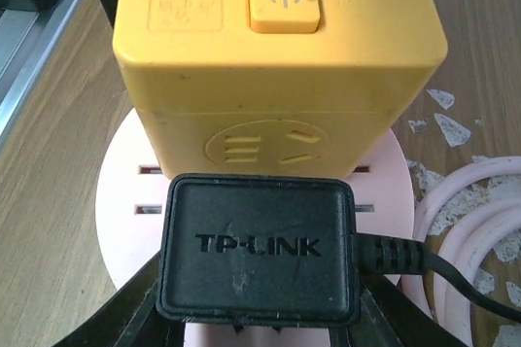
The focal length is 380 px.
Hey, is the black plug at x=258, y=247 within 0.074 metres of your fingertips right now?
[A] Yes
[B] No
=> A
